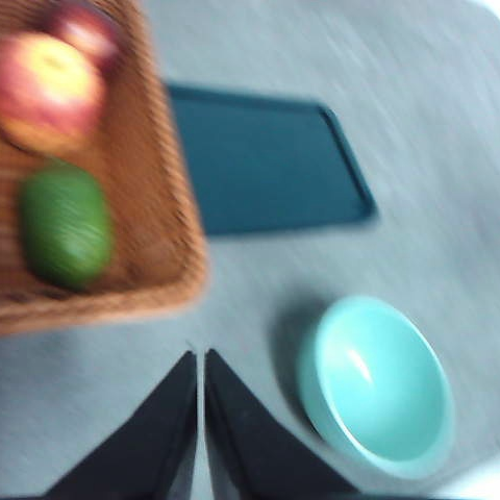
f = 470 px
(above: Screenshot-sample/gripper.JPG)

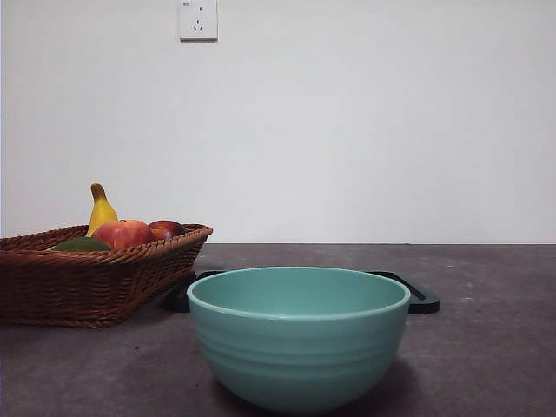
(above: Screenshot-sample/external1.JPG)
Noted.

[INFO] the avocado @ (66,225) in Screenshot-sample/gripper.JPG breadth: 5.4 cm.
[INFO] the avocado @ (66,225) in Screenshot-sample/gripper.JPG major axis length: 8.3 cm.
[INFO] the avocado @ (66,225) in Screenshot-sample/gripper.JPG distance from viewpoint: 27.3 cm.
